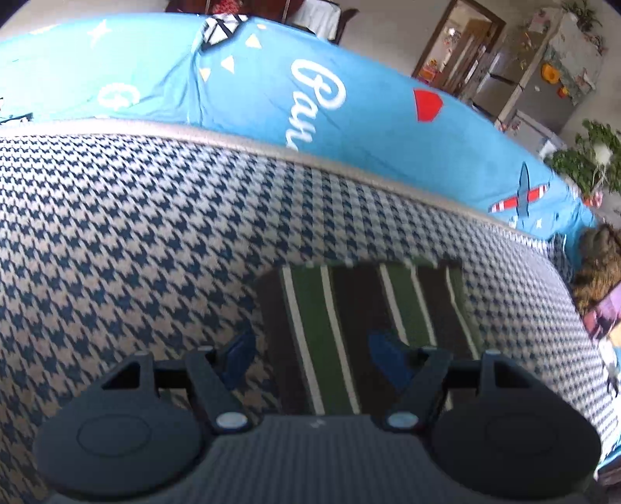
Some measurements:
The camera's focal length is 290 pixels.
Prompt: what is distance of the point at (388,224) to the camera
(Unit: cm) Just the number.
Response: 37.4

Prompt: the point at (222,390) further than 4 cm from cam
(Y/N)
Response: Y

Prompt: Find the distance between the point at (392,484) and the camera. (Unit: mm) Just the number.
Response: 41

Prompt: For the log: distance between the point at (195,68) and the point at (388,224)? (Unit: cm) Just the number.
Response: 35.3

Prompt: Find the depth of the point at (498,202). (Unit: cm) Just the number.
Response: 51.6

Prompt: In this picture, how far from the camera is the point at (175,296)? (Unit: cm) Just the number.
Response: 21.7

